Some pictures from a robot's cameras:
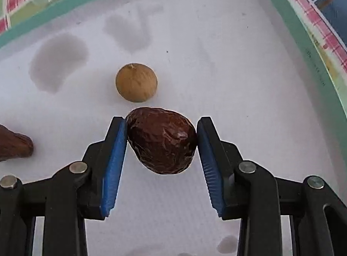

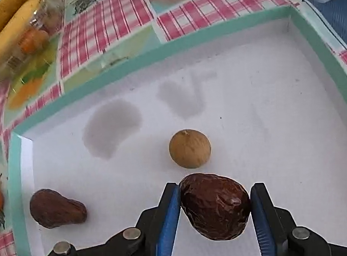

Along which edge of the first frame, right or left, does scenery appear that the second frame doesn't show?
right

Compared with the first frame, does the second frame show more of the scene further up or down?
up

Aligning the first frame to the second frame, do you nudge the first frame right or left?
right

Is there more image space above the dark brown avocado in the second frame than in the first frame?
yes

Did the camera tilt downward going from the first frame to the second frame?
no

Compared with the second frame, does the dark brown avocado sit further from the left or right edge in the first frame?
right

